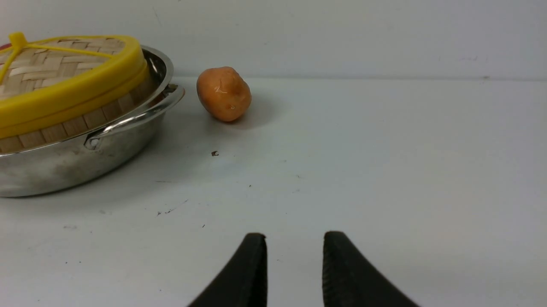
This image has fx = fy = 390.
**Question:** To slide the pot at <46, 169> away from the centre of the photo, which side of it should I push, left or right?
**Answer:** Right

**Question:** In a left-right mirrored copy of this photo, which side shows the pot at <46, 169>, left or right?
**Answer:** Right

